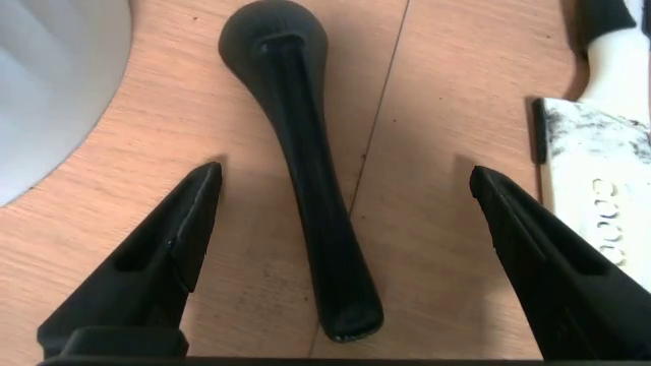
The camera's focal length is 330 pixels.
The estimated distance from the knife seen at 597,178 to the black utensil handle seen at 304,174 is 4.7in.
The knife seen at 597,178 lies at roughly 5.3in from the camera.
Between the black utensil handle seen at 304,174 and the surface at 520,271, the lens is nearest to the surface at 520,271.
